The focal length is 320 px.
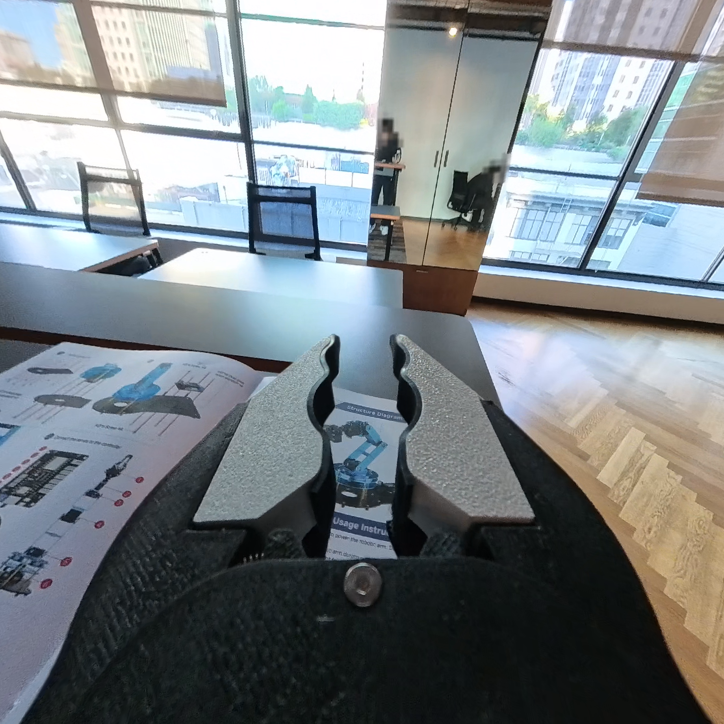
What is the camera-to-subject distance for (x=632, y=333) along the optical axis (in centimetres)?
288.6

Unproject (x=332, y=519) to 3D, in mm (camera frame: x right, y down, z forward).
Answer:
(-17, 91, 183)

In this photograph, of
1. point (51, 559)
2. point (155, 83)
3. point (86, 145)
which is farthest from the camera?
point (86, 145)

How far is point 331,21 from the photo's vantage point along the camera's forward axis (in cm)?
243.2

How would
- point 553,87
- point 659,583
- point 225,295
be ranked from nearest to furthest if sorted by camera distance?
1. point 225,295
2. point 659,583
3. point 553,87

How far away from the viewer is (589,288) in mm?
3012

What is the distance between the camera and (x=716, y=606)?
1.081m

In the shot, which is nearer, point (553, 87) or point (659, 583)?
point (659, 583)

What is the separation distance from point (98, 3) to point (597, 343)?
15.883 ft

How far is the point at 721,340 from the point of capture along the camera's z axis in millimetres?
2909

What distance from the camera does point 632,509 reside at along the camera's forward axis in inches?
54.31

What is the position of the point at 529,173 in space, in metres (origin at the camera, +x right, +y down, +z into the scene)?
(1.493, -1.667, 2.803)

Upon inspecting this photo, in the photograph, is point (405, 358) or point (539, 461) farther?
point (405, 358)

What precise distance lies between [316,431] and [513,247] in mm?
3625

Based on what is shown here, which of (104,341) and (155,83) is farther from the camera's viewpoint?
(155,83)

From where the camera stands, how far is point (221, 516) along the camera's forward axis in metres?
0.064

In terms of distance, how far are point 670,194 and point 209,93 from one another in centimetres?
399.3

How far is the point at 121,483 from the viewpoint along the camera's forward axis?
0.604ft

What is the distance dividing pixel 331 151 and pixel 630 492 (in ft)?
10.768

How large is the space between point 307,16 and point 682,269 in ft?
13.247

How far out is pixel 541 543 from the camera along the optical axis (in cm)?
5.8

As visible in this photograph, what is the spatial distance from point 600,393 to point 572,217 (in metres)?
1.835

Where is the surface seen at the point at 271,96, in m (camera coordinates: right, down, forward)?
(-0.765, -2.250, 2.732)
